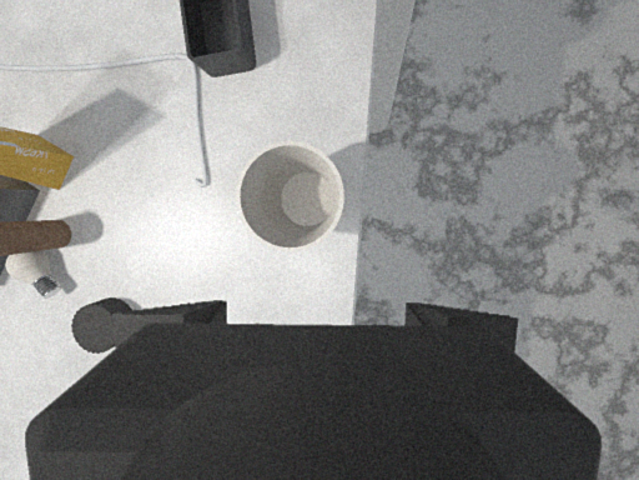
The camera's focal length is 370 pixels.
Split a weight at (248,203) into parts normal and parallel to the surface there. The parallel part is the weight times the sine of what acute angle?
81 degrees
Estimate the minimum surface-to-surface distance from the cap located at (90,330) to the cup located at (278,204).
7 inches
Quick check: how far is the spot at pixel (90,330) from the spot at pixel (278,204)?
8 inches
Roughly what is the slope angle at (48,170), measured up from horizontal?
90 degrees
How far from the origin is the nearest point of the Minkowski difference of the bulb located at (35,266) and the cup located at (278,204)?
9 inches
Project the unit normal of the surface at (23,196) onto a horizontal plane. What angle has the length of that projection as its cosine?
0 degrees
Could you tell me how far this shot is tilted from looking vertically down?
9 degrees
